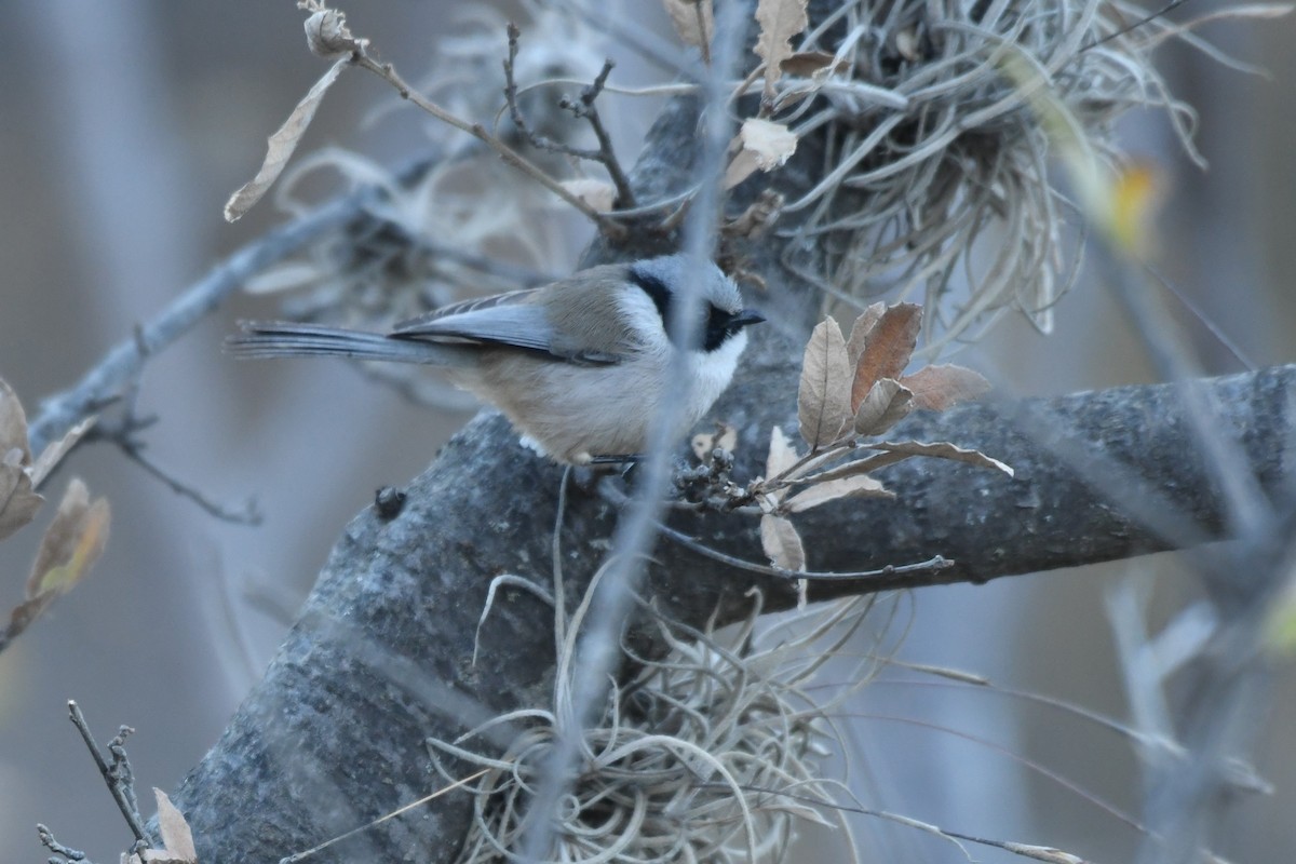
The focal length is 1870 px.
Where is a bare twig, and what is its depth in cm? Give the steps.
Pixel: (488, 142)
Endpoints: (354, 53), (623, 234)
Apparent span = sqrt((623 - 354)^2 + (234 - 53)^2) = 324 px
Actual span: about 6.0 cm
Distance from the camera = focal length * actual span / apparent span = 1870 * 6.0 / 324 = 34.6 cm
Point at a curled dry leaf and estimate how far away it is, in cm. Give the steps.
Pixel: (281, 145)
Endpoints: (229, 220), (343, 57)
Apparent span = sqrt((343 - 229)^2 + (220 - 57)^2) = 199 px
Actual span: about 3.5 cm
Distance from the camera = focal length * actual span / apparent span = 1870 * 3.5 / 199 = 32.9 cm
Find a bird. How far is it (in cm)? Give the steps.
Pixel: (559, 351)
Endpoints: (229, 351), (743, 348)
Apparent span = sqrt((743 - 229)^2 + (351 - 348)^2) = 514 px
Actual span: about 11.4 cm
Distance from the camera = focal length * actual span / apparent span = 1870 * 11.4 / 514 = 41.5 cm
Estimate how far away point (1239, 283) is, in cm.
52.2
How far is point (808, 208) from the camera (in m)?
0.396
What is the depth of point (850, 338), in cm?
32.3
